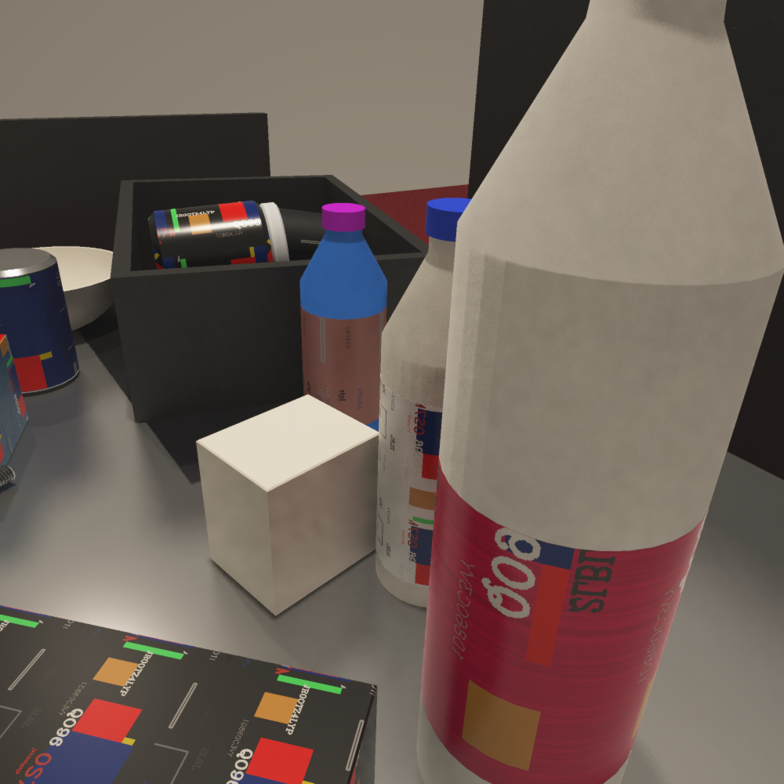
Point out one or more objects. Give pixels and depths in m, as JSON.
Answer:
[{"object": "bottle", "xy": [343, 317], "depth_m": 0.463}]

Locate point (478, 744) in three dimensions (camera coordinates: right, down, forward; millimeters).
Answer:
(31, 126, 237)

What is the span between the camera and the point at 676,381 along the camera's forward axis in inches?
6.30

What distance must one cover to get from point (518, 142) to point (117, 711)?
8.91 inches

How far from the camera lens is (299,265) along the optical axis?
0.52 m

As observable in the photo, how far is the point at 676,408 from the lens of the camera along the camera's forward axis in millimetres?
164

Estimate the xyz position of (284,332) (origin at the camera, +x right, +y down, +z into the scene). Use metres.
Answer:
(-0.088, -0.048, 0.539)

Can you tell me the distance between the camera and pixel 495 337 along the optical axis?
0.17 metres

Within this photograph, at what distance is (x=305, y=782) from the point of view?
0.21 metres

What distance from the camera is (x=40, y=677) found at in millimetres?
242

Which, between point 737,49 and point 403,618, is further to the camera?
point 737,49

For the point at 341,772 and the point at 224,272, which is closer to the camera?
the point at 341,772

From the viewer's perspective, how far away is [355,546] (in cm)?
39.2

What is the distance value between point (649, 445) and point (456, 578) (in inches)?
3.20

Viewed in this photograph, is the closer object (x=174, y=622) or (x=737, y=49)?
(x=174, y=622)

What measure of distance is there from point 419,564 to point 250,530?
9.2 cm

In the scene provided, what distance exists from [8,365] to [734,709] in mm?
516

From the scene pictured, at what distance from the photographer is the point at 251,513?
340 mm
